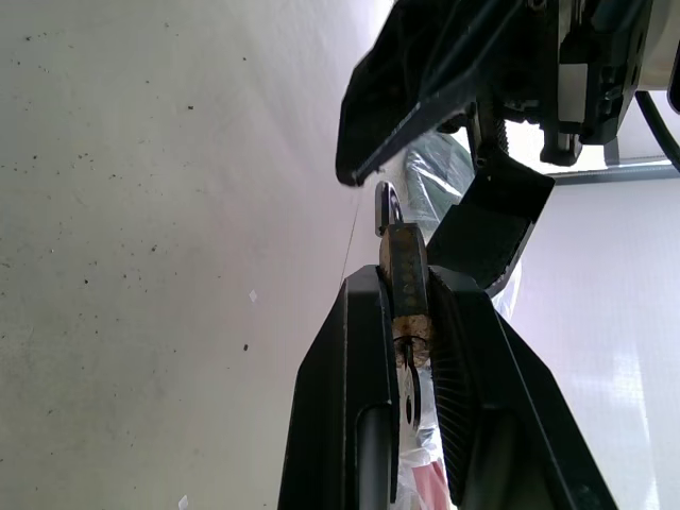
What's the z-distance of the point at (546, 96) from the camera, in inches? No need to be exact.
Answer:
4 inches
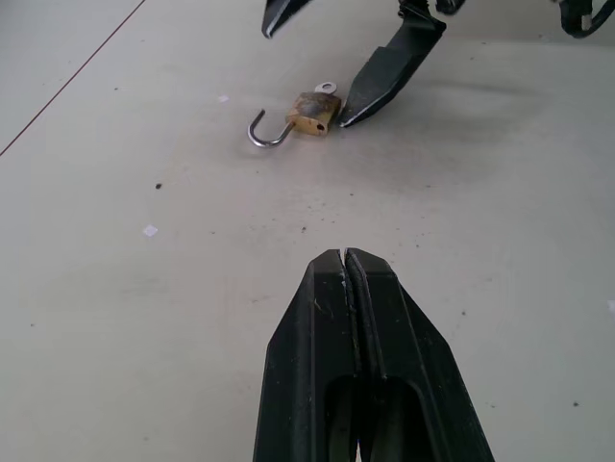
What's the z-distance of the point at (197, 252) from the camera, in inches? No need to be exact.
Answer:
6 inches
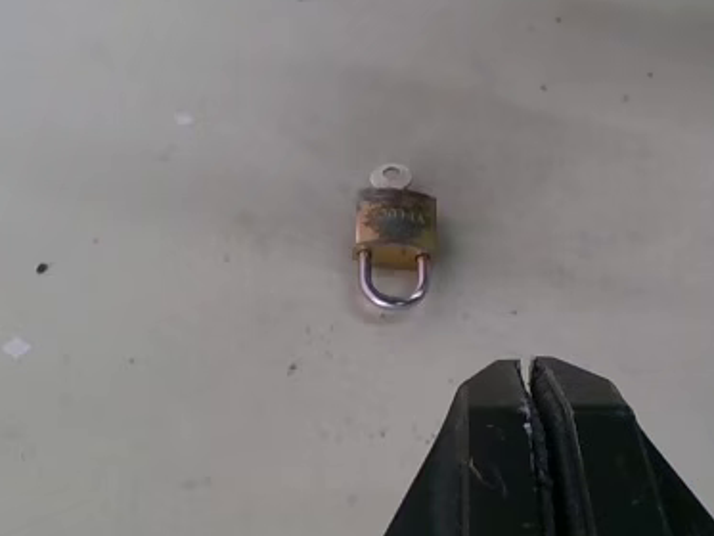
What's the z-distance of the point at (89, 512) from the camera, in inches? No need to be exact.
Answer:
7 inches
